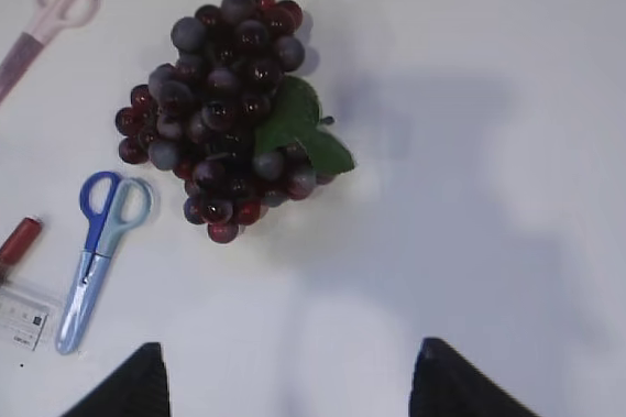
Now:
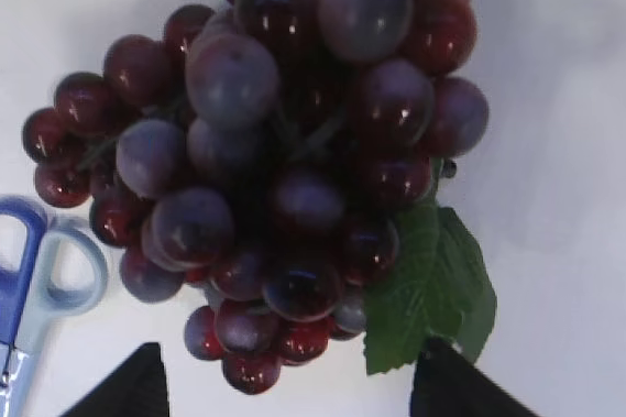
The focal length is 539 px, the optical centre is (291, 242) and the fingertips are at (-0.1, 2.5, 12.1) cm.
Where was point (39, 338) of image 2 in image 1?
[110, 245]
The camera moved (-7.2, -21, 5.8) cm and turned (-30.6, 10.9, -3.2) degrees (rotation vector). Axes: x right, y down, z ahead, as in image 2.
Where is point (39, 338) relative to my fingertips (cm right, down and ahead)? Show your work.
In image 1: (110, 245)
Lens distortion: small
Corrected for the turn = (110, 245) rotated by (30.6, -10.9, 3.2) degrees = (-51, -108)
Parallax in y = -108 − 338 = -446 px
Pixels from centre = -108 − 242 = -350 px
Depth = (focal length × move down − pixels from centre × move ahead) / parallax = (539 × (-21) − (-350) × 5.8) / (-446) = (-11319 − (-2030)) / (-446) = -9289 / (-446) = 20.8 cm
Right of the camera = (x − centre x) × depth / focal length = (39 − 291) × 20.8 / 539 = -9.7 cm
Down from the camera = (y − centre y) × depth / focal length = (338 − 242) × 20.8 / 539 = 3.7 cm
From the fingertips = (right, down, depth) − fingertips = (-9.7, 3.7, 20.8) − (-0.1, 2.5, 12.1) = (-9.6, 1.2, 8.7) cm
Between the fingers? no
